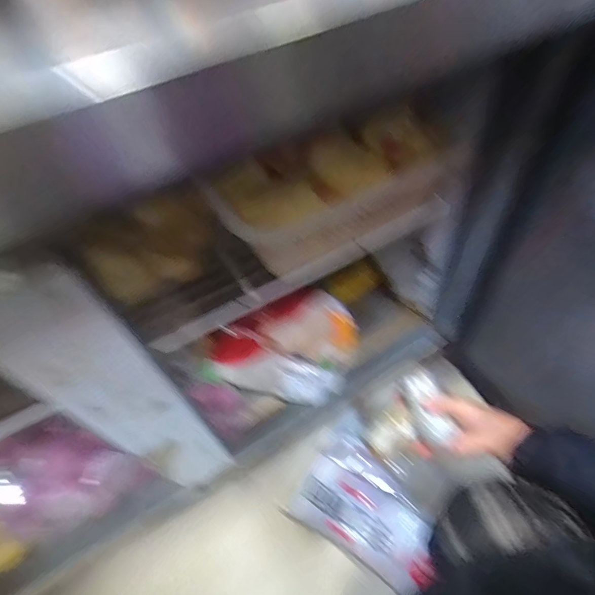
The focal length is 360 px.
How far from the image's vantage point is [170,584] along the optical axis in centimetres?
72.2

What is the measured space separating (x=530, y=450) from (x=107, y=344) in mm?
499

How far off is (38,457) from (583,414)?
963mm

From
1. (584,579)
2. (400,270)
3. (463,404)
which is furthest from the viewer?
(400,270)

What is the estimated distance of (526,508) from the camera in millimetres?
373

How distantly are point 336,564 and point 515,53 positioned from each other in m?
0.813

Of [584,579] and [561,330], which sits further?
[561,330]

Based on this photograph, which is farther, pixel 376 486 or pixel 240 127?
pixel 376 486

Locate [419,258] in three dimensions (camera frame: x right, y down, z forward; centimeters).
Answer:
(23.7, -7.5, 70.9)

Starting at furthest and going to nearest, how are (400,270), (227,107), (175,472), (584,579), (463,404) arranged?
(400,270) → (175,472) → (463,404) → (227,107) → (584,579)

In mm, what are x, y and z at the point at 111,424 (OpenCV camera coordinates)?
(-199, 136, 391)

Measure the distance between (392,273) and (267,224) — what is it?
1.437ft

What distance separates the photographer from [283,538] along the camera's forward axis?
2.398 ft

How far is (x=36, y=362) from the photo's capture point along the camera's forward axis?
0.955 feet

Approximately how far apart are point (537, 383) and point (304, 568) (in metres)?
0.593

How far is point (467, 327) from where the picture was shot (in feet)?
2.480

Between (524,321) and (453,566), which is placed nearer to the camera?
(453,566)

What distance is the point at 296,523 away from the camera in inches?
28.99

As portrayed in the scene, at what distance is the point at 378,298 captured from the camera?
35.98 inches

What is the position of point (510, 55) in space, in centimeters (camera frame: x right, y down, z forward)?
(15.4, -17.5, 26.4)

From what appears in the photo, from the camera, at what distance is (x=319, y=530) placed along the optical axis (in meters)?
0.701

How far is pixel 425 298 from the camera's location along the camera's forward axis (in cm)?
77.6

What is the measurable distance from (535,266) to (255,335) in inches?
19.29
